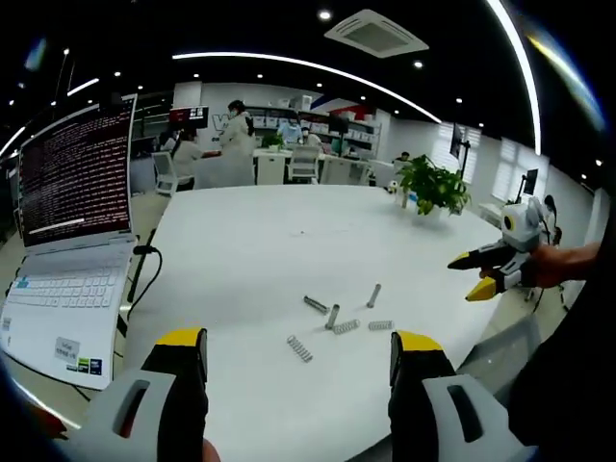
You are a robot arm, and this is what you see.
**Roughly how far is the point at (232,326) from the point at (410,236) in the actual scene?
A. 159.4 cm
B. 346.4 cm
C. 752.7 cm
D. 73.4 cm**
D

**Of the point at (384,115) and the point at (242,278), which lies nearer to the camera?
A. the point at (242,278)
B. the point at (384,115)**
A

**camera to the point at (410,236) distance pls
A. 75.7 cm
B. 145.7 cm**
A

